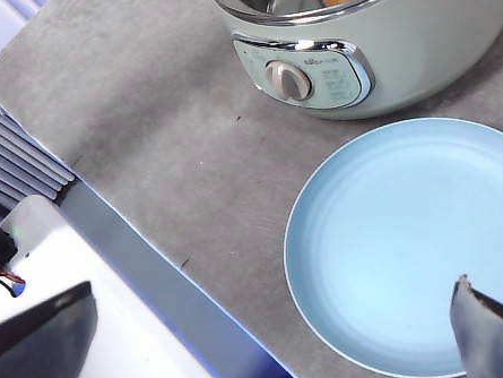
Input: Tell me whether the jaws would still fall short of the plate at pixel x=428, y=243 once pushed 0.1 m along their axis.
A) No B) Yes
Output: B
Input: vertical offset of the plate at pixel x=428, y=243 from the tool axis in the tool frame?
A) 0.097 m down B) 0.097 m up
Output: A
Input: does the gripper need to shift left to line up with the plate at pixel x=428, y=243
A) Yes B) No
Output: B
